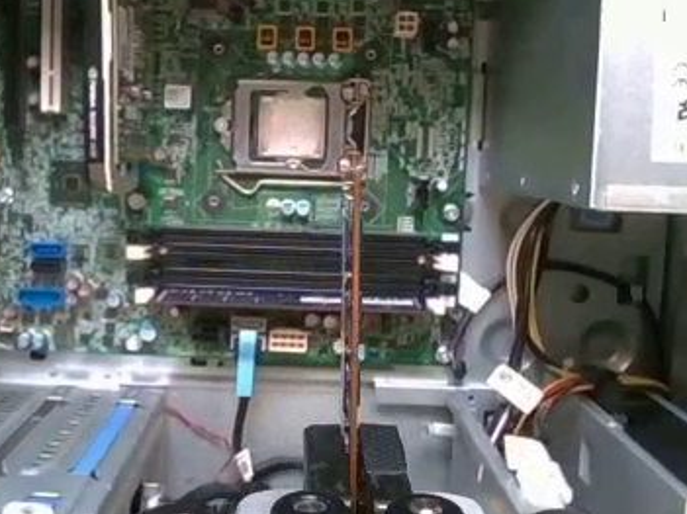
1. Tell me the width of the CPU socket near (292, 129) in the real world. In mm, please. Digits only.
47
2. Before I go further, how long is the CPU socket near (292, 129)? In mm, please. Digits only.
66
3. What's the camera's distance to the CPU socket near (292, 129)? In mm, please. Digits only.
379
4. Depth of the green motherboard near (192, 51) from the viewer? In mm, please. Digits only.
382
